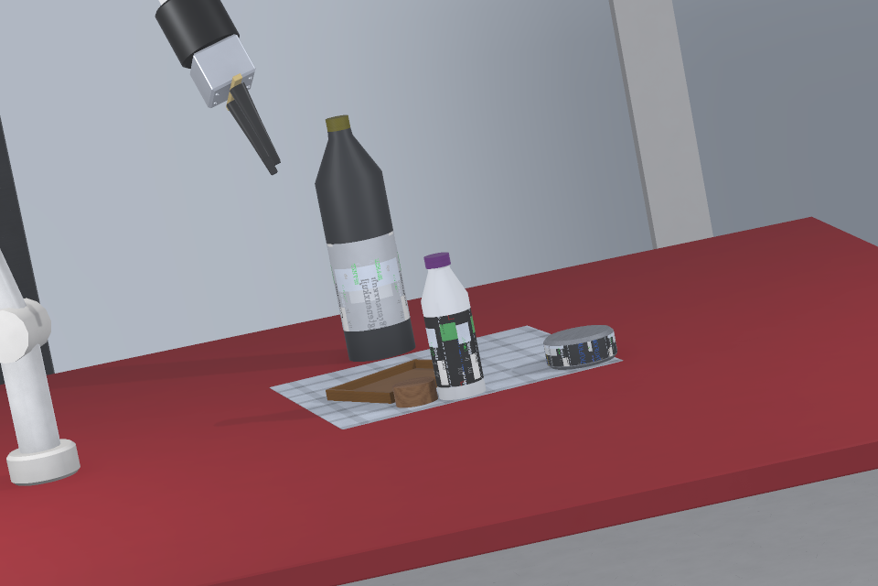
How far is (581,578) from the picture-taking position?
6.08 metres

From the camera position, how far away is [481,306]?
4.16 m

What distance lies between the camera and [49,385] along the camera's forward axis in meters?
4.19

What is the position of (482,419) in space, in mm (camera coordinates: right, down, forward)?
(49, 142, 3418)

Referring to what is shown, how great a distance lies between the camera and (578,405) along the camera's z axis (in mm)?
3398

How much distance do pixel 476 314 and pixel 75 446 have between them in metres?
0.74

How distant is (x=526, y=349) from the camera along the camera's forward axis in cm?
378.4

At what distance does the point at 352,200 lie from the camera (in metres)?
3.88

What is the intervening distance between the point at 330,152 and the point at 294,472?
67.7 cm

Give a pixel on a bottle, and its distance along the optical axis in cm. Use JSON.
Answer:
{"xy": [451, 331], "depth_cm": 354.1}

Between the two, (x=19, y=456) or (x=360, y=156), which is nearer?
(x=19, y=456)

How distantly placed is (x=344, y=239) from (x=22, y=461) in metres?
0.57

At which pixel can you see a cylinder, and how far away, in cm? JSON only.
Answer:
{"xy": [415, 392], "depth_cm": 355.6}

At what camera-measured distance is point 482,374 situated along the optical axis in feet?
11.72

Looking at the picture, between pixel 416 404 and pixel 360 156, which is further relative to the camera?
pixel 360 156

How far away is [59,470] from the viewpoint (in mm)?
3528

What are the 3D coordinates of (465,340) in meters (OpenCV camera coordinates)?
(0.030, 0.055, 3.547)

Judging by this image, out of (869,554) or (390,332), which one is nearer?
(390,332)

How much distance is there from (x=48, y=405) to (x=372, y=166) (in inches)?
23.12
